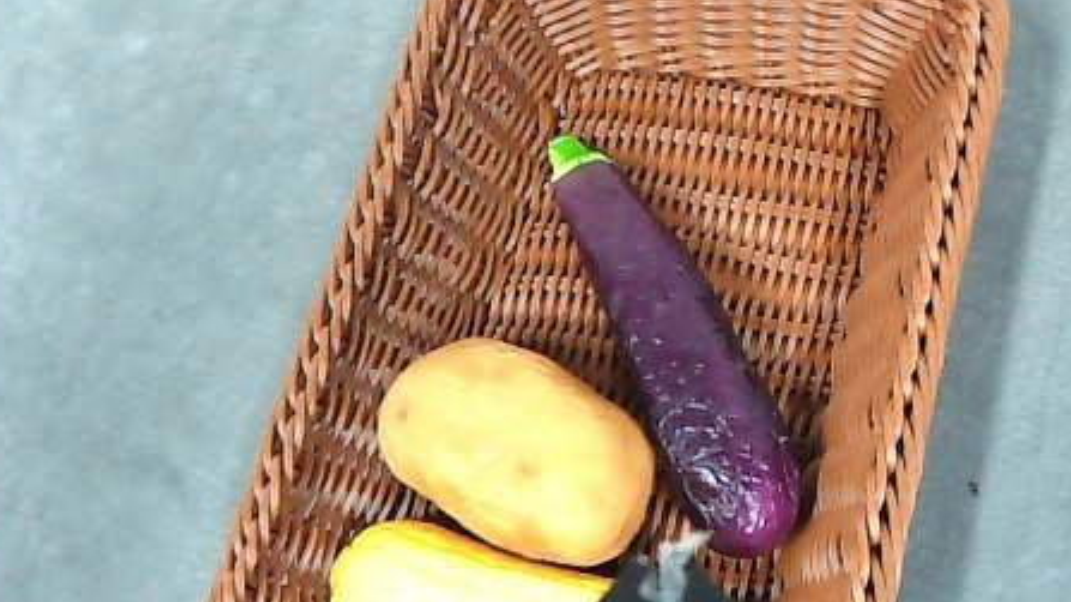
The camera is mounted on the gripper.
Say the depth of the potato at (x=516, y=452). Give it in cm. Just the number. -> 30.8
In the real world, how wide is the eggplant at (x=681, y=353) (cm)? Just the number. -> 3.4
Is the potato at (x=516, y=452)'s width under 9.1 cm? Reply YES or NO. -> YES
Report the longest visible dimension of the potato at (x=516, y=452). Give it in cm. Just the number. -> 8.6
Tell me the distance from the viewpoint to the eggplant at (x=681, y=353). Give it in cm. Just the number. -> 33.2
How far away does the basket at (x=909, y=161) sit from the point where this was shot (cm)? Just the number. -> 36.3
